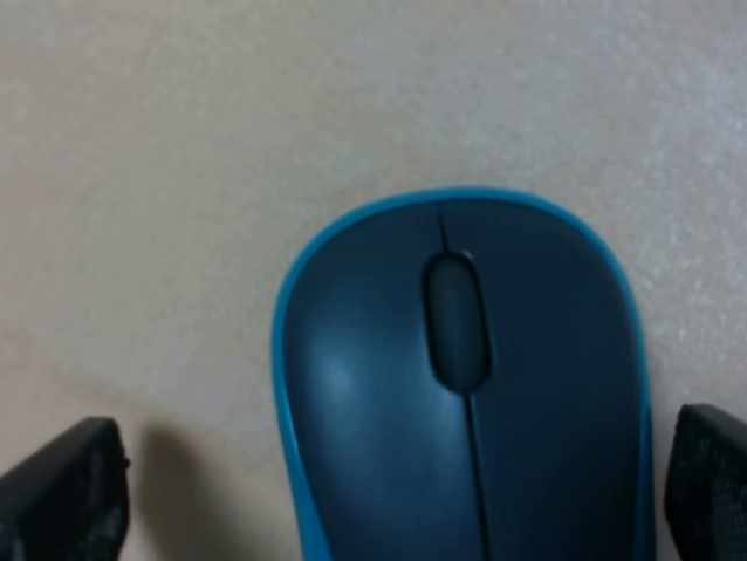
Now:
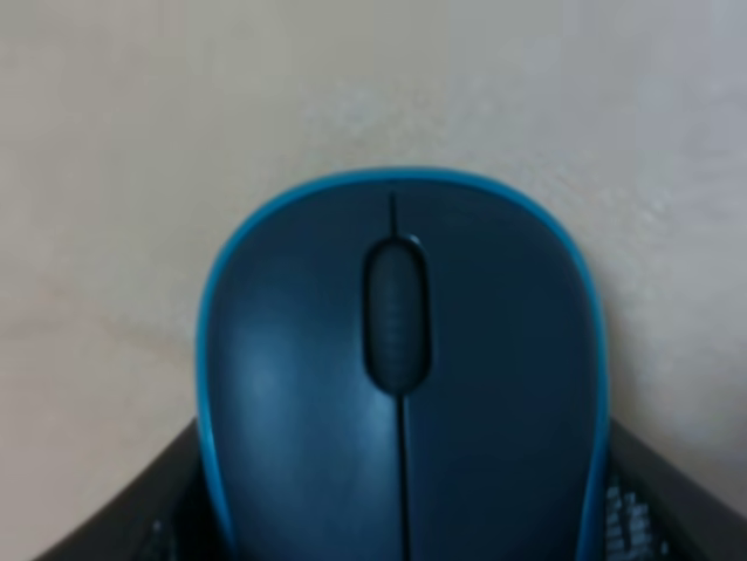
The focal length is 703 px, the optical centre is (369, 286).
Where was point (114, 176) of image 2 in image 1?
[64, 210]
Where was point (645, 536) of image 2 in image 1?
on the gripper
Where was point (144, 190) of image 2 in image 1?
[97, 227]
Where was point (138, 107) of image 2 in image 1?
[96, 136]
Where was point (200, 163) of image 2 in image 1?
[163, 200]
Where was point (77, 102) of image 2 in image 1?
[27, 127]
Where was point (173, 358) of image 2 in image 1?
[120, 416]
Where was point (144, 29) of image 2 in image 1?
[107, 52]
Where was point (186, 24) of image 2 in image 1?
[155, 48]
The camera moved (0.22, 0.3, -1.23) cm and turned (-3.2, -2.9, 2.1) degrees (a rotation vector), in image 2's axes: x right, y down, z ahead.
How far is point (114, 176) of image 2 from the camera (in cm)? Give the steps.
Same point in image 1: (64, 210)
Lens distortion: small
With the camera's turn undone = (64, 210) rotated by (3.2, 2.9, -2.1) degrees = (100, 182)
Disparity in x = 100 - 114 = -14 px
Pixels from centre = 100 - 369 = -269 px
Depth = (focal length * move right - pixels from centre * move ahead) / disparity = (703 * 0.22 - (-269) * (-1.23)) / (-14) = (154.66 - 330.87) / (-14) = -176.21 / (-14) = 12.6 cm
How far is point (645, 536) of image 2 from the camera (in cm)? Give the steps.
Same point in image 1: it moves with the camera, so can't triangulate
Depth by eye ~ 9.0 cm
